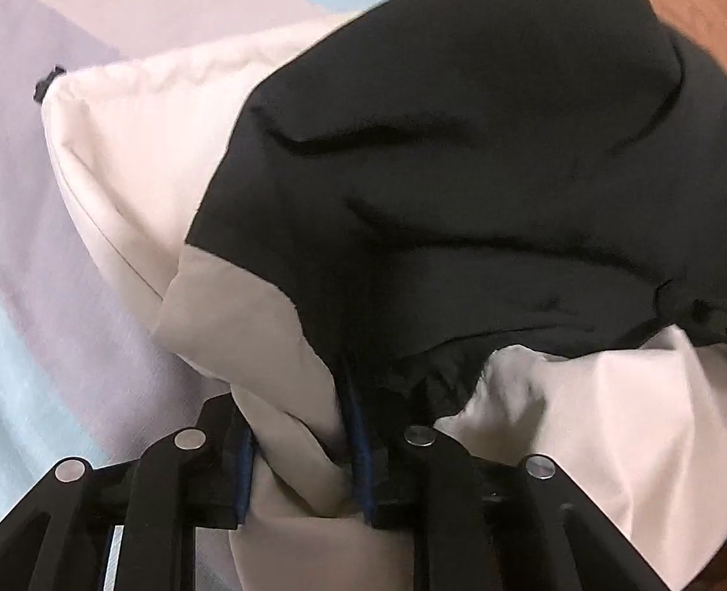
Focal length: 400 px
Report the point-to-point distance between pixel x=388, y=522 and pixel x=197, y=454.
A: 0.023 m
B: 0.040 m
B
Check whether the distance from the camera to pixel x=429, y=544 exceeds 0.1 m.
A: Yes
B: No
B
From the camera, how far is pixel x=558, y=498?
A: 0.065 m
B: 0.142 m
A
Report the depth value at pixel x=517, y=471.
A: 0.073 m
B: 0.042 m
A
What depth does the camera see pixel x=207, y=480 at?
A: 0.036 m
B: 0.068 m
B
